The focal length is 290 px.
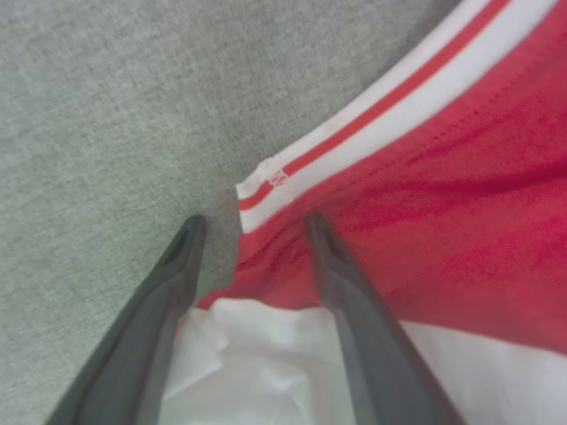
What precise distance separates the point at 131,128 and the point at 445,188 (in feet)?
0.319

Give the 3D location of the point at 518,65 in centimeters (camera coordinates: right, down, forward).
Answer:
(6.6, -4.1, 7.9)

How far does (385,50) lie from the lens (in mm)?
78

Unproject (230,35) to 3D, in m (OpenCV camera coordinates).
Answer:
(-0.014, -0.048, 0.075)

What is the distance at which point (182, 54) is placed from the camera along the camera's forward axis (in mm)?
75

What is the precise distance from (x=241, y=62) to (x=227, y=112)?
14mm

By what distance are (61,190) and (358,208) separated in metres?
0.094

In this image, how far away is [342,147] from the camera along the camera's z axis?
0.085 metres

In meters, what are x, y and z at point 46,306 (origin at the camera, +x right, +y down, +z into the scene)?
(-0.084, 0.034, 0.097)

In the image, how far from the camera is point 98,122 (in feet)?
0.260

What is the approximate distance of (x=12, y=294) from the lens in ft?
0.313

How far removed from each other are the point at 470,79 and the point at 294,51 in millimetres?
50

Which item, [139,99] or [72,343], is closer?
[139,99]

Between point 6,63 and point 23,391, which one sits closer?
point 6,63

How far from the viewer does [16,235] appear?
8.9 centimetres

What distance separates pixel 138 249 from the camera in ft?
0.301

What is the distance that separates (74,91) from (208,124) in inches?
1.56

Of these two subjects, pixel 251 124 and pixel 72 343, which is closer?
pixel 251 124

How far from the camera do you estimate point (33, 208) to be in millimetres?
86

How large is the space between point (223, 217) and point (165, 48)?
0.050 meters

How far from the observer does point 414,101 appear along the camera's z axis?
8.2cm
